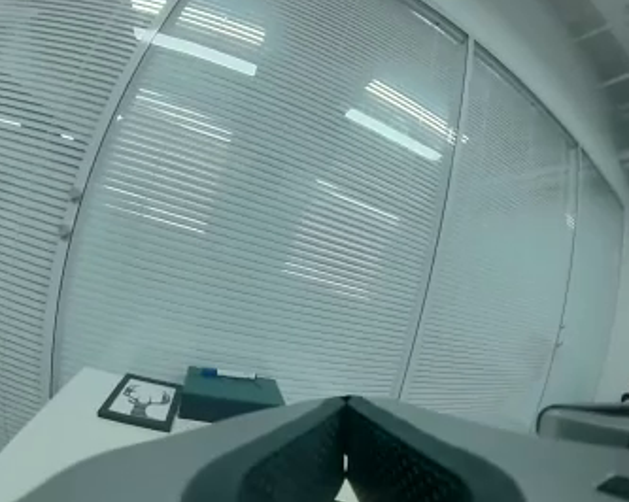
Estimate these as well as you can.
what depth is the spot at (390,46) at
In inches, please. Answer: 35.0 in
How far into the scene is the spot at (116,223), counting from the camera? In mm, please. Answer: 650 mm
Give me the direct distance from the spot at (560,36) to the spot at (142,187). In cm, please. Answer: 263.2 cm
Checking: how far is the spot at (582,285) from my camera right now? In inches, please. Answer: 51.1 in
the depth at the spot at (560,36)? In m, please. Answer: 1.297 m
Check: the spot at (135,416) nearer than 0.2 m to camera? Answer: No
